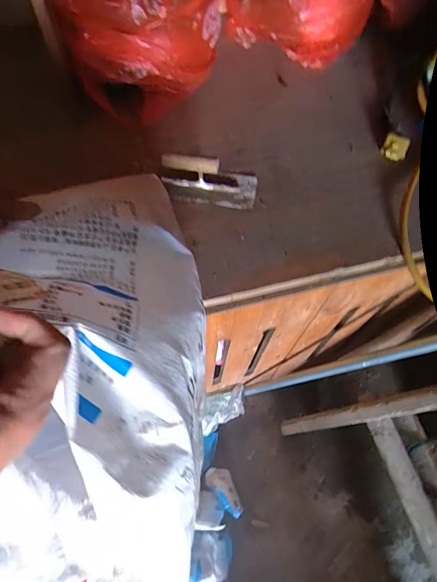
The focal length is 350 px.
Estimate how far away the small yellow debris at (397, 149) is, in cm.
65.8
